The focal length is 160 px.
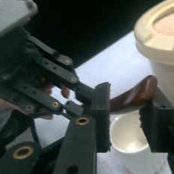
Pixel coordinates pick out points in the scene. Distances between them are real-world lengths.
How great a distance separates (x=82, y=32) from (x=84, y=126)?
3.867 ft

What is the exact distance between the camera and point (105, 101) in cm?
8.0

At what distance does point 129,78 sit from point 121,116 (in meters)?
0.199

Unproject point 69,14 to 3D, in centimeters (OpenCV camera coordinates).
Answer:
(-11.1, -49.1, 111.1)

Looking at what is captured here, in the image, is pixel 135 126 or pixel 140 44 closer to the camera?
pixel 140 44

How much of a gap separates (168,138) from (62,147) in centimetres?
4.9

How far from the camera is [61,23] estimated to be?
112.8 cm

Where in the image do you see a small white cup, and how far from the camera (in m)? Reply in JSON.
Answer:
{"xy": [132, 144], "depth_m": 0.239}

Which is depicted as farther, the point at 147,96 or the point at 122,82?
the point at 122,82

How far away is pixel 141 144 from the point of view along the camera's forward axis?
24.0 cm

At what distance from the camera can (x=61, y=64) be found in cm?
18.1

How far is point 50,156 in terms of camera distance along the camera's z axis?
0.214ft

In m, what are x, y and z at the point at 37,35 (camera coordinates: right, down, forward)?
(-0.323, -0.345, 1.125)

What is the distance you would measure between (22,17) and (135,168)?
0.663 feet

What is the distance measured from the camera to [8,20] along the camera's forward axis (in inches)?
5.59

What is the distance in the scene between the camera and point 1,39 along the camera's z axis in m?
0.162

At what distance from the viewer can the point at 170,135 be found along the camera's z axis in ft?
0.228

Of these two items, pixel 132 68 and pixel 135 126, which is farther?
pixel 132 68
